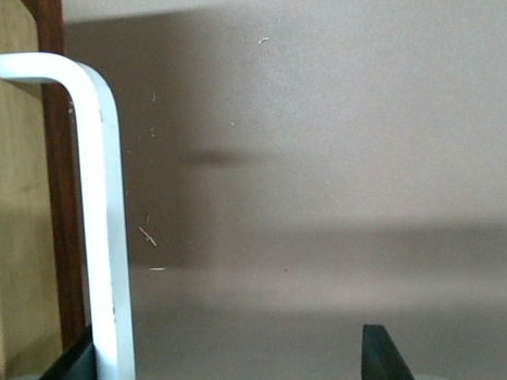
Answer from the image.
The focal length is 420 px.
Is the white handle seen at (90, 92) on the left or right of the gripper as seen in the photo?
left
